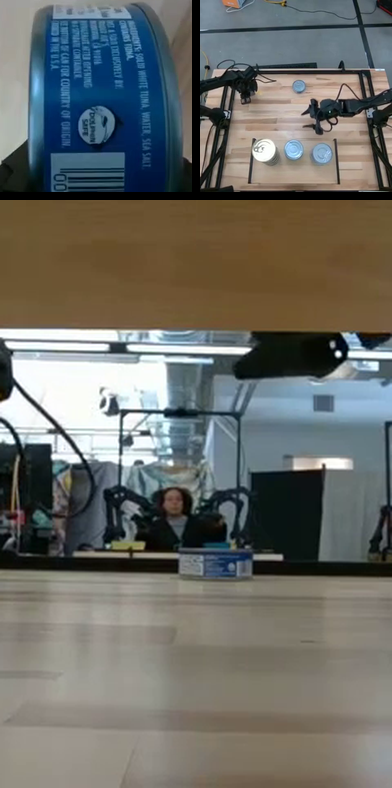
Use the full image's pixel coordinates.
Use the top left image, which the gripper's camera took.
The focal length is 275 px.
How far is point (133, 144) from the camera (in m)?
0.066
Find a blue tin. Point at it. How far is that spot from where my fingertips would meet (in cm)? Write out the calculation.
Where the fingertips would meet: pixel (84, 142), depth ≈ 11.0 cm
Blue tin: pixel (103, 117), depth ≈ 6.6 cm
Forward = object depth − fingertip depth = 6.6 − 11.0 = -4.4 cm
Right of the fingertips ≈ 0.1 cm
Down from the fingertips ≈ -1.4 cm
Total distance = √(forward² + right² + down²) = √((-4.4)² + 0.1² + (-1.4)²) = 4.6 cm
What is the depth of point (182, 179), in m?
0.065
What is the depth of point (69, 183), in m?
0.067
